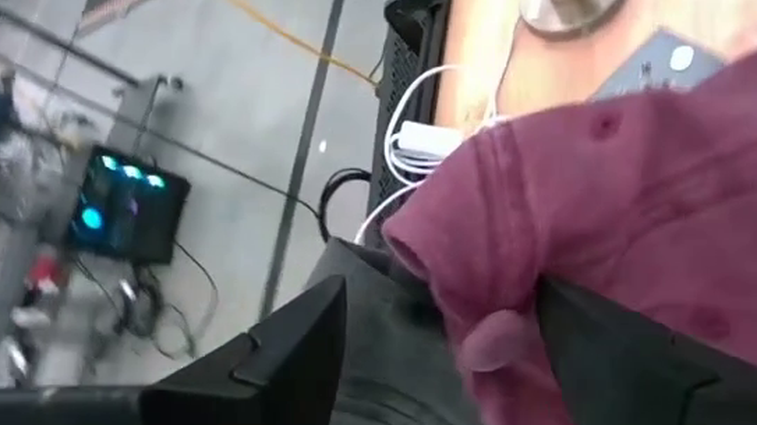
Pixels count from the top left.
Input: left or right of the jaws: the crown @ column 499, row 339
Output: right
